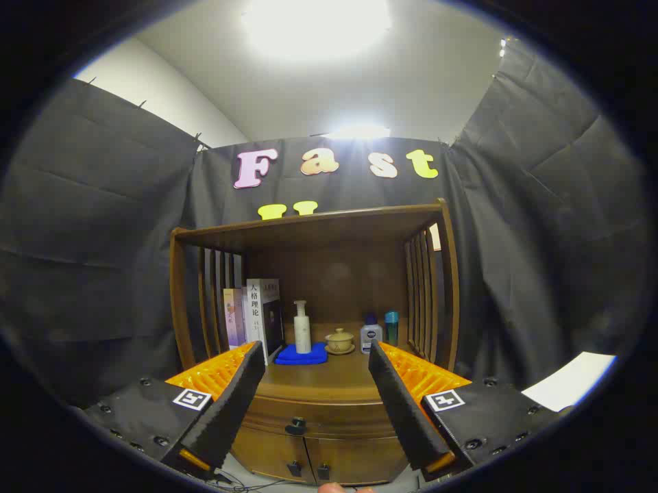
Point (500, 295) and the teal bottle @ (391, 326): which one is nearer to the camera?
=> teal bottle @ (391, 326)
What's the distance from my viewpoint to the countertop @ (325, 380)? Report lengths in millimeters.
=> 407
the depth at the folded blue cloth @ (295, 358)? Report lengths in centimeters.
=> 50.5
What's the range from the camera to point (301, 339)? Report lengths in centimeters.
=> 56.7
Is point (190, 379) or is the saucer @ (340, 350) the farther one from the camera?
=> saucer @ (340, 350)
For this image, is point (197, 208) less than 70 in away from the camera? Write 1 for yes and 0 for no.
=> 1
